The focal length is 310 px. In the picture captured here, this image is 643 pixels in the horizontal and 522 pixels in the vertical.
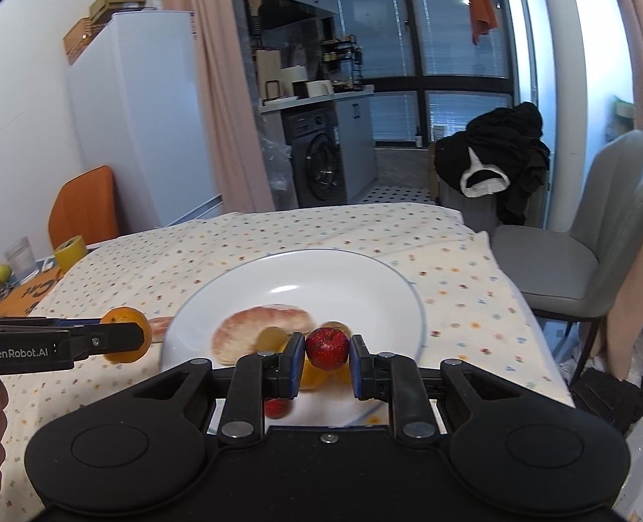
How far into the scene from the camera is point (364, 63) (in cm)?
237.4

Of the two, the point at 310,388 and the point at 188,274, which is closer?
the point at 310,388

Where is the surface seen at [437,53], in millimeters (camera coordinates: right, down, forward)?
(946, -1730, 2003)

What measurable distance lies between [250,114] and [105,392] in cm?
124.6

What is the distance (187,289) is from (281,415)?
221 millimetres

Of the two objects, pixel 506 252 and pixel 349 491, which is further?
pixel 506 252

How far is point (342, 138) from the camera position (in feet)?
6.856

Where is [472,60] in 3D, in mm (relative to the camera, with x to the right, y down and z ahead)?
(1209, -1642, 1896)

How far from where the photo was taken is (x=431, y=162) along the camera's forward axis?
2.236 meters

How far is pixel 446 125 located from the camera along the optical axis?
2333mm

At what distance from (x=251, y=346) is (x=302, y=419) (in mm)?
79

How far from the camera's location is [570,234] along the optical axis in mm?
858

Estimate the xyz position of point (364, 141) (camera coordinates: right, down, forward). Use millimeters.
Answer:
(355, -997, 2424)

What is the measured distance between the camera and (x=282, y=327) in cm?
25.0

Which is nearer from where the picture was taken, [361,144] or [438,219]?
[438,219]

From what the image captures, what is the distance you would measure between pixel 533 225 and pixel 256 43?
164.0cm

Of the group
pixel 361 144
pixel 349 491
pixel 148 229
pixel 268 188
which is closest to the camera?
pixel 349 491

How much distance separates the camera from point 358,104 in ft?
7.354

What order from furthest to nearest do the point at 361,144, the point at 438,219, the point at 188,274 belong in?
the point at 361,144 > the point at 438,219 > the point at 188,274

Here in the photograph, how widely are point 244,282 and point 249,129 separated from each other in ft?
3.701

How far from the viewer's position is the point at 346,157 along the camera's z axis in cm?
218.3

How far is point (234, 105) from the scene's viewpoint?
1.151 meters

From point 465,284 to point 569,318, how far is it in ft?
2.215
